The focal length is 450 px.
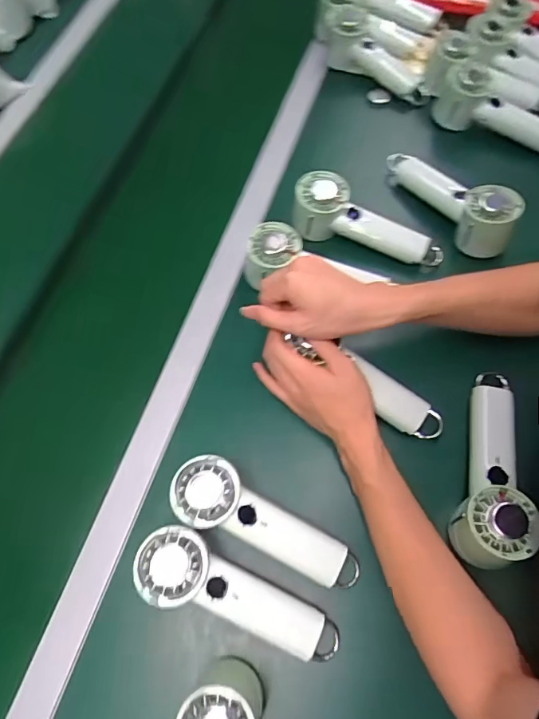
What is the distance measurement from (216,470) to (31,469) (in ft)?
1.35

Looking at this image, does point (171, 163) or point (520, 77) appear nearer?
point (520, 77)

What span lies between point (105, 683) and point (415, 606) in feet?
1.50

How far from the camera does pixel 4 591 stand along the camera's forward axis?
629 mm

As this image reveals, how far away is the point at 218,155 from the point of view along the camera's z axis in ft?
5.28

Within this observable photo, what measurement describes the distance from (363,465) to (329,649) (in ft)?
0.55

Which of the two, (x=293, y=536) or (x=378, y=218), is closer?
(x=293, y=536)

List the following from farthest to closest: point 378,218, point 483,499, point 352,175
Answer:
1. point 352,175
2. point 378,218
3. point 483,499

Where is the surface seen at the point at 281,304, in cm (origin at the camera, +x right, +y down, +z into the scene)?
(1.2, -5.5, 44.7)

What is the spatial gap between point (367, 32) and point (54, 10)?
0.62 meters

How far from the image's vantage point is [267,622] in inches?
15.70

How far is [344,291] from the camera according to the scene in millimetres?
425

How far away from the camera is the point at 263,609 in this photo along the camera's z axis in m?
0.40

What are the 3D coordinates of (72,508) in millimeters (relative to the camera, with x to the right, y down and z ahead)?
(-307, 233, 703)

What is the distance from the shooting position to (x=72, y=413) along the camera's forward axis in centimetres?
71.0

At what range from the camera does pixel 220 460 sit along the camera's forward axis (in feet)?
1.39

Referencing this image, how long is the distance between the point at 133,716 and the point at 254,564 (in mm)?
332

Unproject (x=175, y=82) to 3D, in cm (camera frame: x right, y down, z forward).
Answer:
(-26.6, -78.8, 127.9)

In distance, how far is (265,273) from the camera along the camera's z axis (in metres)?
0.52

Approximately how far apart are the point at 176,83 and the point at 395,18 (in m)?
0.76

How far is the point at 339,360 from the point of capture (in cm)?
45.4

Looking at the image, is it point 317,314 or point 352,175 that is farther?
point 352,175

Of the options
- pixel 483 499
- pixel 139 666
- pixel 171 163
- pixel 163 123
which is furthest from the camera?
pixel 171 163
